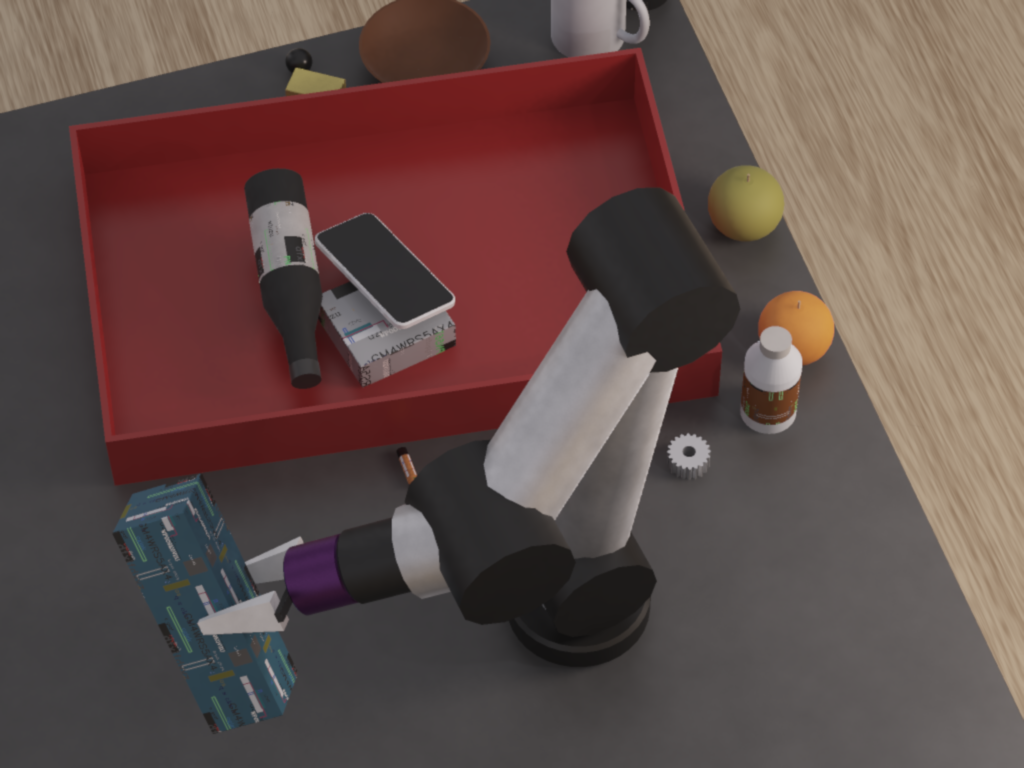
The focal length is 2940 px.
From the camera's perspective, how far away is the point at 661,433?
2887mm

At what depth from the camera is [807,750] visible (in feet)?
8.80

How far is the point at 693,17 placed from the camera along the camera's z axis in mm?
4159

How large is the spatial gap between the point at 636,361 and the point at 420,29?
916 mm

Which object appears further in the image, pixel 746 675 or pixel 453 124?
pixel 453 124

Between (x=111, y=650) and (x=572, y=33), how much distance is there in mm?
857

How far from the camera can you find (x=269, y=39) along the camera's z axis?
4.14m

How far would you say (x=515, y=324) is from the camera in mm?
2962

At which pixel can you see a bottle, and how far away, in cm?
[287,266], 289.9 cm

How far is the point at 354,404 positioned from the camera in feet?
9.25

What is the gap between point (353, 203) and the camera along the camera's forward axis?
3054mm

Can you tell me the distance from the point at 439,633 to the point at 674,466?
0.29 metres

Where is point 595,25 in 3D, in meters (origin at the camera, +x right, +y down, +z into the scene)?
(0.089, -0.381, 3.123)

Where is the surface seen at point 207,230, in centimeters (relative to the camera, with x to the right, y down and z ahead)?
(-31.5, -15.9, 303.4)

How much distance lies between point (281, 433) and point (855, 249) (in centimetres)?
129.9

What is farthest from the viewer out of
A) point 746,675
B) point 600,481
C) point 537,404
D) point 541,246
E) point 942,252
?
point 942,252

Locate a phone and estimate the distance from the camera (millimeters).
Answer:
[384, 270], 2938 millimeters

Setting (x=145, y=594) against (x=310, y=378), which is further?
(x=310, y=378)

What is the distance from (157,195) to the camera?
306.2cm
